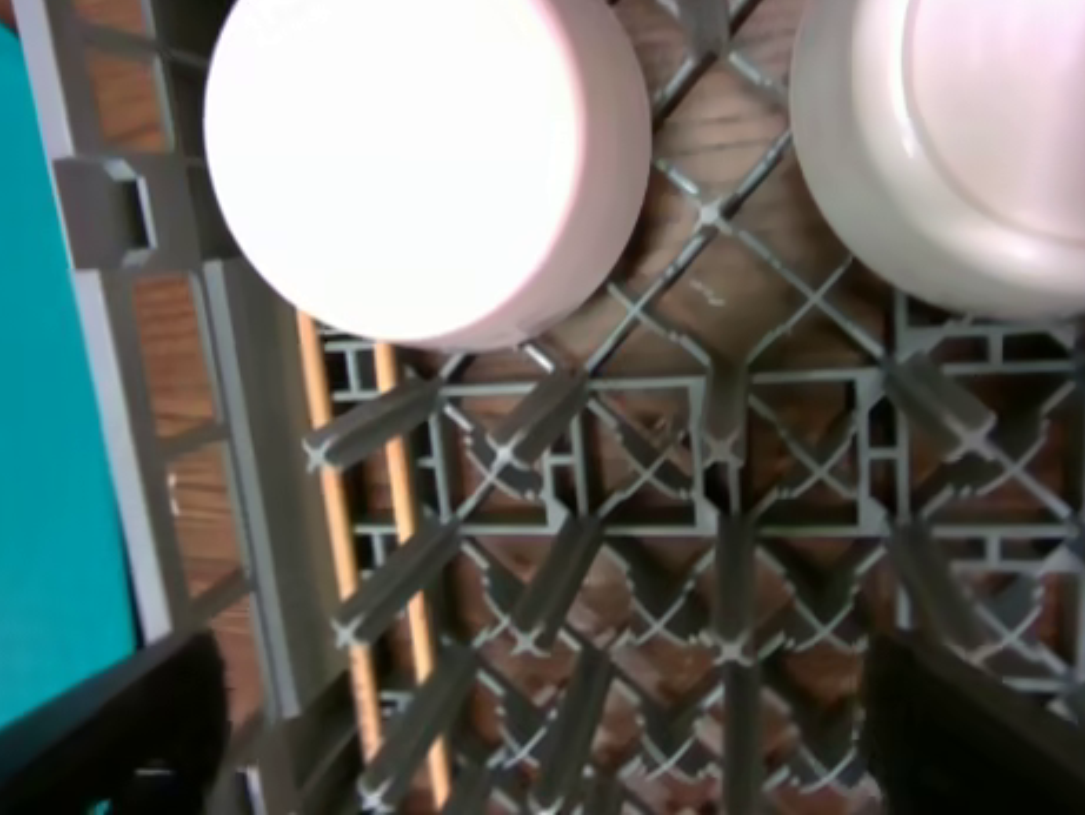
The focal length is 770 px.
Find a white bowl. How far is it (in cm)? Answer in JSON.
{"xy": [424, 142], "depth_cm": 17.7}
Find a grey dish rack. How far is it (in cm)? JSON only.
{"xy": [742, 415], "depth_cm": 24.8}
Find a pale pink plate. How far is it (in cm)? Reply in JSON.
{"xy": [1043, 121], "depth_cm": 14.6}
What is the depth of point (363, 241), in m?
0.186
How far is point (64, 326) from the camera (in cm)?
32.5
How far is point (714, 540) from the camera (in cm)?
27.1
